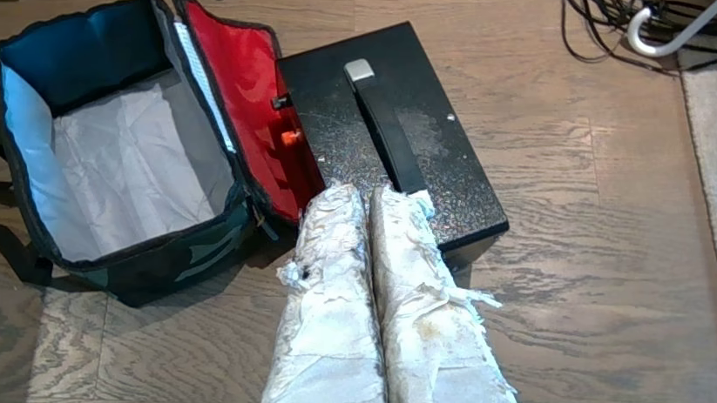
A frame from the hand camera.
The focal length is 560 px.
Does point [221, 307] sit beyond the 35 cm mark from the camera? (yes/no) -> Yes.
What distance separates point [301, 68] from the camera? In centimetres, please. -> Maybe 63.5 cm.
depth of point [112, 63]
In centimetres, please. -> Close to 70.8 cm.
